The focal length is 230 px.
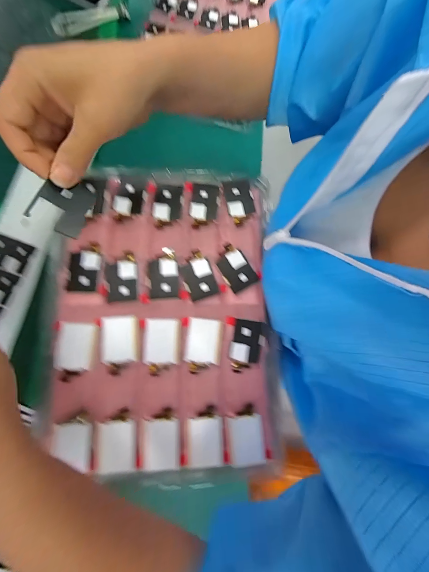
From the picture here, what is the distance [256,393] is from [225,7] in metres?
0.679

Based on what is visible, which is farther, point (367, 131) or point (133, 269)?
point (133, 269)

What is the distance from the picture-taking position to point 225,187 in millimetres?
290

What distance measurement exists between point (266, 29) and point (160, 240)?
9.38 inches

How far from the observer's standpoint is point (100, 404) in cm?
24.0

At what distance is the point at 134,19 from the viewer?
433 mm

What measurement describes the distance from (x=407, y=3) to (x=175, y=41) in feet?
0.516

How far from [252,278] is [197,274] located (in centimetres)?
6.4

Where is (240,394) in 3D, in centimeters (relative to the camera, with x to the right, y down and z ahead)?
(2.8, 11.7, 25.3)

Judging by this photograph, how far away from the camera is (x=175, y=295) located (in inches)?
10.31

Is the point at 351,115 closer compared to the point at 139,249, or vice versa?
the point at 351,115

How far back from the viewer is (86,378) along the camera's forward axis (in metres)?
0.242

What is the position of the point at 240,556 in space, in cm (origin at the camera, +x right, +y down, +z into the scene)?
(1.6, 17.2, 14.9)

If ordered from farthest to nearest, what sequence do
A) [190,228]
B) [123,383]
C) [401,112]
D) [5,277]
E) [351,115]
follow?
[5,277], [190,228], [123,383], [351,115], [401,112]

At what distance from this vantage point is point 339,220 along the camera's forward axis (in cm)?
19.9

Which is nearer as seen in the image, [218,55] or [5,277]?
[218,55]

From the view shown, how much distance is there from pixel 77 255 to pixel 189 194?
0.145 metres

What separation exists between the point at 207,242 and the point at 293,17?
9.05 inches

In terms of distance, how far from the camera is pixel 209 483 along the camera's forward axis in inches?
9.28

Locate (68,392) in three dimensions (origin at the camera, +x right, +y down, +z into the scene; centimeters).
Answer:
(-14.8, 10.8, 23.8)

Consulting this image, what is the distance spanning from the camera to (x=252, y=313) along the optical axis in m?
0.267

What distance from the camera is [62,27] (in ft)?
1.313

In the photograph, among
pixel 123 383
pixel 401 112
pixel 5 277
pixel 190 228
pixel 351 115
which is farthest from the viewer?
pixel 5 277
